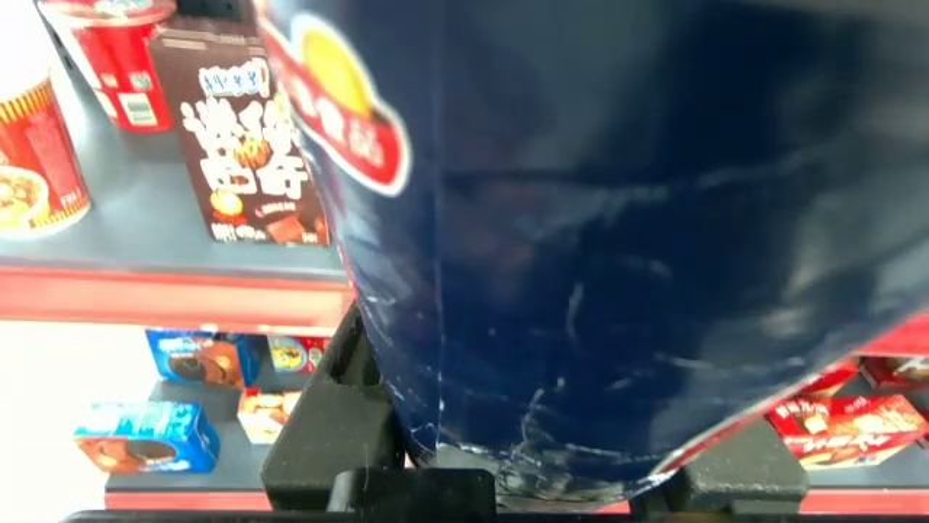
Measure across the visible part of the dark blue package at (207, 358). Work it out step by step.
Physical size ≈ 14.2 cm
Edge pixels: (152, 354), (257, 362)
Size in the image = √((257 - 152)² + (362 - 354)²) = 105 px
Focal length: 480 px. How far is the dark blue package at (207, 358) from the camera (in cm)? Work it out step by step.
Depth = focal length · physical size / size in the image = 480 · 14.2 / 105 = 64.9 cm
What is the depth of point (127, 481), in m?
0.59
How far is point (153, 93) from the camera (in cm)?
42.5
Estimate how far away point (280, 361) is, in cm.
71.3
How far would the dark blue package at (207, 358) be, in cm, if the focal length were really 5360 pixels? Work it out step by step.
Depth = focal length · physical size / size in the image = 5360 · 14.2 / 105 = 724.9 cm
